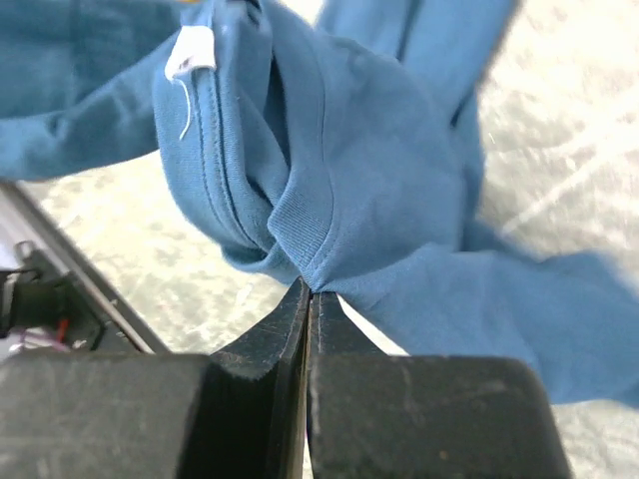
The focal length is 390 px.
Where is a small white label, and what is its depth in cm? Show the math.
Pixel: (194, 50)
Opposite edges: (170, 54), (214, 51)
Apparent size = √((214 - 170)² + (54 - 51)²) = 44 px
Real size ≈ 1.5 cm
Depth = focal length × real size / apparent size = 390 × 1.5 / 44 = 13.3 cm
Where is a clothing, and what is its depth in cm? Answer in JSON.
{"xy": [326, 159], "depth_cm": 14.8}
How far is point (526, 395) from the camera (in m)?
0.03
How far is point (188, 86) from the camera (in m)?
0.13
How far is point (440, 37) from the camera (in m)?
0.35
